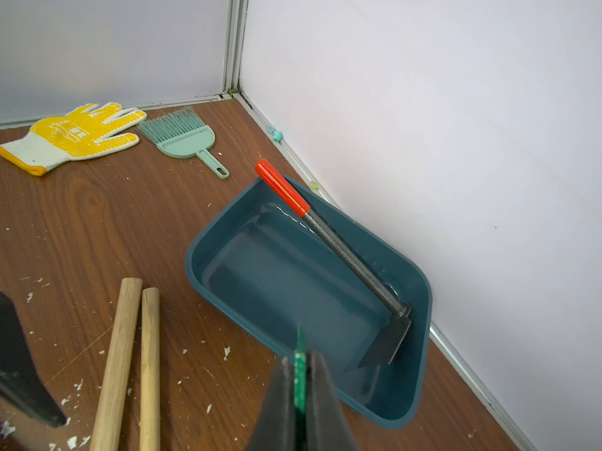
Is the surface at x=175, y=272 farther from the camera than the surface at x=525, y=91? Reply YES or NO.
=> YES
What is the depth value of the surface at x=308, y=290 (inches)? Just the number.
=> 17.2
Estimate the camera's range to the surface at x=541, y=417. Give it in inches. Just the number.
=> 15.7
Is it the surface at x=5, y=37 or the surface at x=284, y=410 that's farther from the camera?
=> surface at x=5, y=37
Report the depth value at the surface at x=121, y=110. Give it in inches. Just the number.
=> 20.5
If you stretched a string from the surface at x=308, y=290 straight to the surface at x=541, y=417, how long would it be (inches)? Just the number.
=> 15.6
